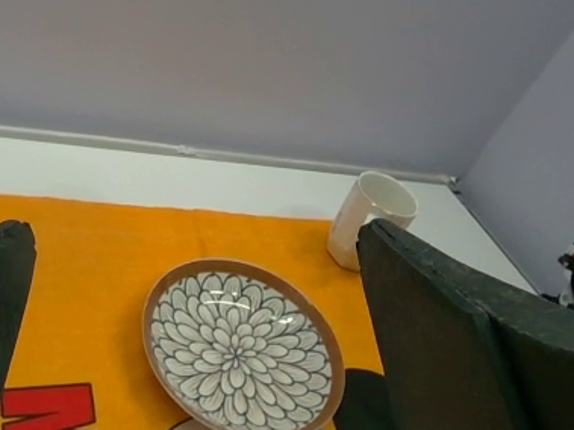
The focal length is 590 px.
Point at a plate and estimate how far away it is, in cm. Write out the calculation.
Pixel: (243, 352)
Opposite edges: (165, 274), (318, 427)
Span in pixels = sqrt((318 - 165)^2 + (427 - 274)^2) = 216 px
True span ≈ 20.3 cm
Depth = focal length * true span / span in pixels = 590 * 20.3 / 216 = 55.4 cm
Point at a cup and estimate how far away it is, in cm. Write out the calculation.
Pixel: (377, 197)
Opposite edges: (337, 262), (398, 181)
Span in pixels = sqrt((398 - 337)^2 + (262 - 181)^2) = 101 px
True span ≈ 12.8 cm
Depth = focal length * true span / span in pixels = 590 * 12.8 / 101 = 74.8 cm
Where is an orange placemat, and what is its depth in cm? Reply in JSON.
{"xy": [85, 412], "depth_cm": 48.5}
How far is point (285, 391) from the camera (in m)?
0.56
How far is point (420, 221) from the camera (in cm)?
92.1
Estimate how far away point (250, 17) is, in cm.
75.6
